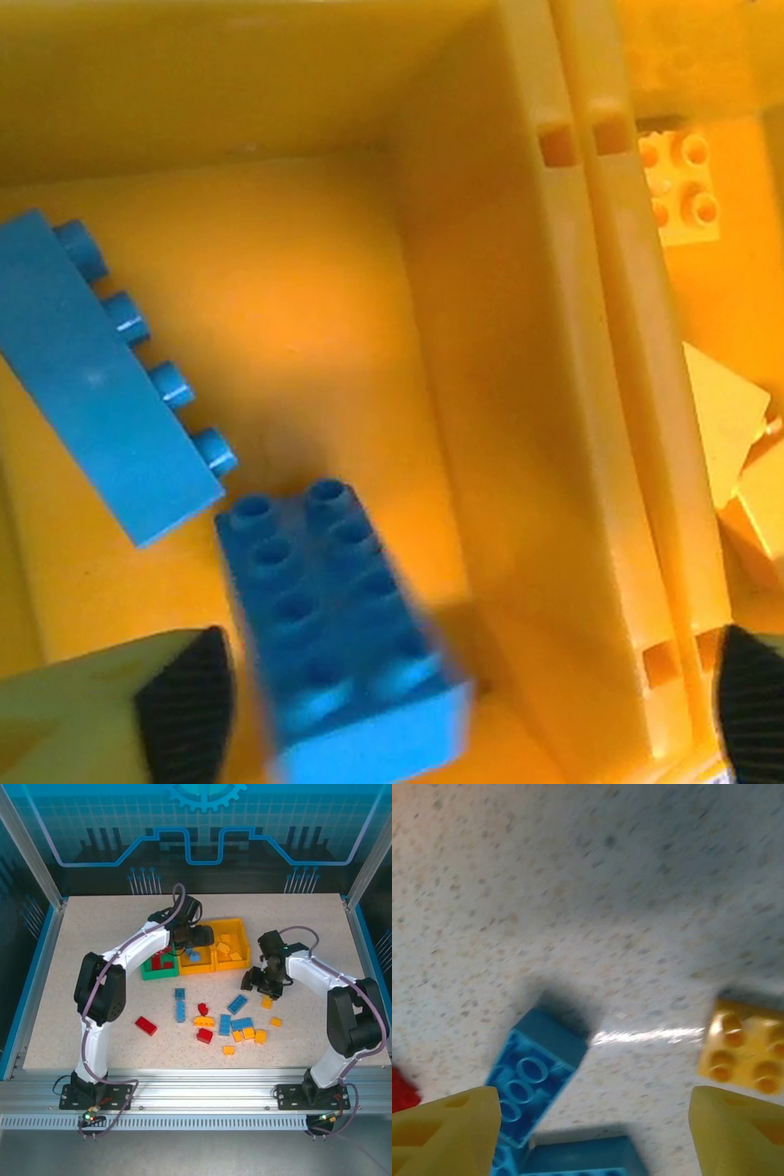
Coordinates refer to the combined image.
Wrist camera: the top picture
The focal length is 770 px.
Say which of the oblong blue lego @ (82,373) and the blurred blue lego @ (343,649) is closer to the gripper's fingertips.
The blurred blue lego
